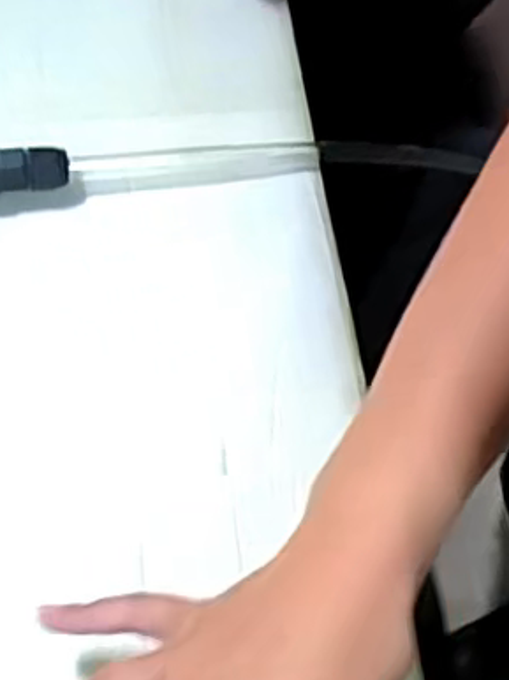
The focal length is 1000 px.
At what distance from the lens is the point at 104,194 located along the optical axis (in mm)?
494

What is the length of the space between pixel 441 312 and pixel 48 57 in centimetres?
29.3

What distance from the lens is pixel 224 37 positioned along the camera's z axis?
0.539 m

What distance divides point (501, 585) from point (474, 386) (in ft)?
0.602

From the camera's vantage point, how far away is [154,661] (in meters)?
0.348

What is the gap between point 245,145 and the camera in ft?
1.681

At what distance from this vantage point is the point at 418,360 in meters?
0.342

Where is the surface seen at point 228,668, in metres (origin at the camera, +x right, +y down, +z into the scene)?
(-0.009, 0.107, 0.324)

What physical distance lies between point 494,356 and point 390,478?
0.169ft

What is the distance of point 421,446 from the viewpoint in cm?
33.0

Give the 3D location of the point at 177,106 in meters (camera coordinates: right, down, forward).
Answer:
(-0.041, -0.122, 0.526)

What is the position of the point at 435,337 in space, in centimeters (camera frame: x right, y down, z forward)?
(5.9, -0.1, 33.7)

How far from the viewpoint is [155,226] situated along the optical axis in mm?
502

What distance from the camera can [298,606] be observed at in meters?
0.328

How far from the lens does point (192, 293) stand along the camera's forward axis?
507mm

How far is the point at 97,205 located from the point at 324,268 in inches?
4.70

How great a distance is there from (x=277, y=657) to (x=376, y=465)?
0.070 m

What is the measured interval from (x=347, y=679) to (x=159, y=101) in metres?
0.324
